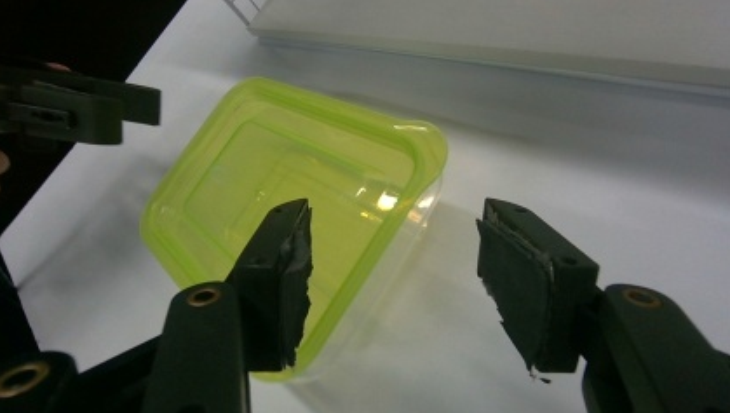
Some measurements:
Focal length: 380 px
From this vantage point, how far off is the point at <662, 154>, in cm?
15 cm

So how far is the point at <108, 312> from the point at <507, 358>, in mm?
273 mm

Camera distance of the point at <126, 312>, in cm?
26 cm

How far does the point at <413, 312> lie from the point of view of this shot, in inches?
7 in

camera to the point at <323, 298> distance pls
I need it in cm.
19 cm

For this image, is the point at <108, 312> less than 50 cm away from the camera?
yes

